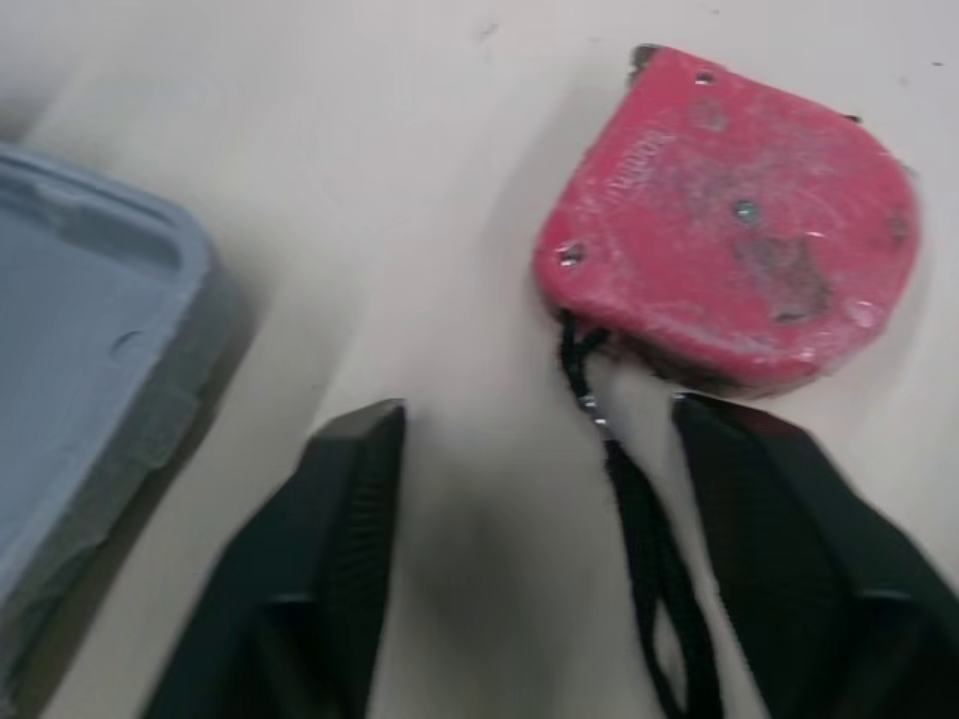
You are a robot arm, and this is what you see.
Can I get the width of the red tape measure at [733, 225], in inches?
2.2 inches.
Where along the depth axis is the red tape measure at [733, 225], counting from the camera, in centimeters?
9.7 centimeters.
